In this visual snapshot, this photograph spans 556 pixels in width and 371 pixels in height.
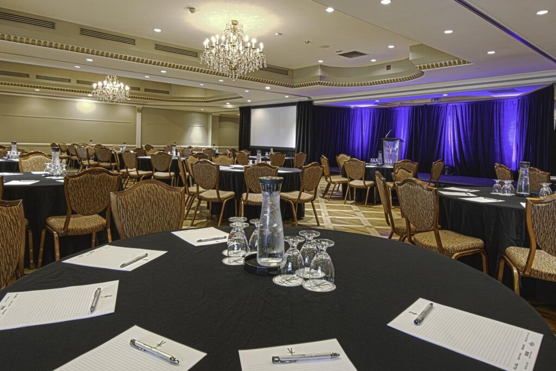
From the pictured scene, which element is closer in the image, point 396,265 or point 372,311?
point 372,311

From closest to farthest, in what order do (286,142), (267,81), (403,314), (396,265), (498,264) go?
(403,314), (396,265), (498,264), (267,81), (286,142)

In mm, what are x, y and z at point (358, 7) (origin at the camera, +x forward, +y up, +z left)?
(4477, 2147, -975)

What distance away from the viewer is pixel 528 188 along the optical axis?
3553 millimetres

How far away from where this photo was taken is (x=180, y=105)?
16172 mm

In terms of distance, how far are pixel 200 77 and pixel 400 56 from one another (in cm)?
506

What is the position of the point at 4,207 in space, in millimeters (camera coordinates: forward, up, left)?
(1581, -93, 1170)

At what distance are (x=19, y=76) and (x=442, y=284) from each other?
15111 mm

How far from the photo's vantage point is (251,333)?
87 centimetres

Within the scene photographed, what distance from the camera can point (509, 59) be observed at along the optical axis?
6.51 meters

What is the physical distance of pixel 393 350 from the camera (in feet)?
2.67

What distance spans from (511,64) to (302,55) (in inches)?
174

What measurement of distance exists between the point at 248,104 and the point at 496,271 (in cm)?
1332

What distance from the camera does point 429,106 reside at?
1197 centimetres

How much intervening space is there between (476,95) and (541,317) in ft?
34.0

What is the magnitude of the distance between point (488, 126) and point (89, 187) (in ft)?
34.8

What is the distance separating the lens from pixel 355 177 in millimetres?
7699

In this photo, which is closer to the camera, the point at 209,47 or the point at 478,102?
the point at 209,47

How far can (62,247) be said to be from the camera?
3.48 m

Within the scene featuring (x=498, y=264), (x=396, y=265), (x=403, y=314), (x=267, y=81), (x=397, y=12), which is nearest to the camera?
(x=403, y=314)

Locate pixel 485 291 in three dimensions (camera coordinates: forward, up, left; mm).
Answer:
(1172, -337, -657)

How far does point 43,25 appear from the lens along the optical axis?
6711mm

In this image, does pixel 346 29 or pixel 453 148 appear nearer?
pixel 346 29
